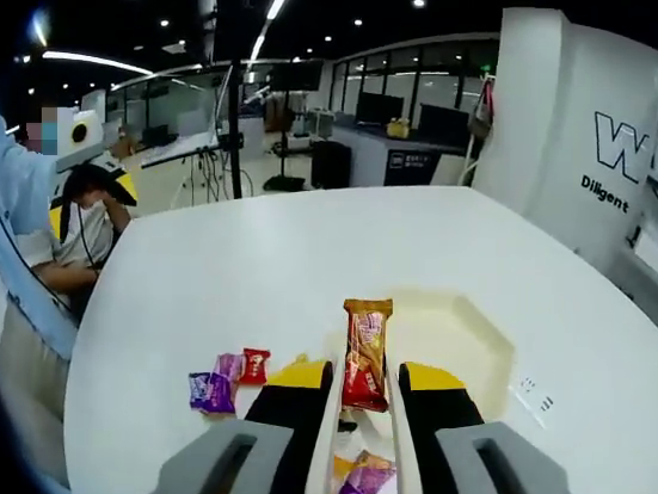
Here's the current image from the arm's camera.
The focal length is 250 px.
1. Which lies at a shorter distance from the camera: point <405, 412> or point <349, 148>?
point <405, 412>
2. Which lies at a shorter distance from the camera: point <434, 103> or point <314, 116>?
point <434, 103>
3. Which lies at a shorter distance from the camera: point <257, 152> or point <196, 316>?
point <196, 316>
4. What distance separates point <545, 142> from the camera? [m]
1.39 meters
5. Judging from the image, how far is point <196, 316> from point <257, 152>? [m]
4.28 meters
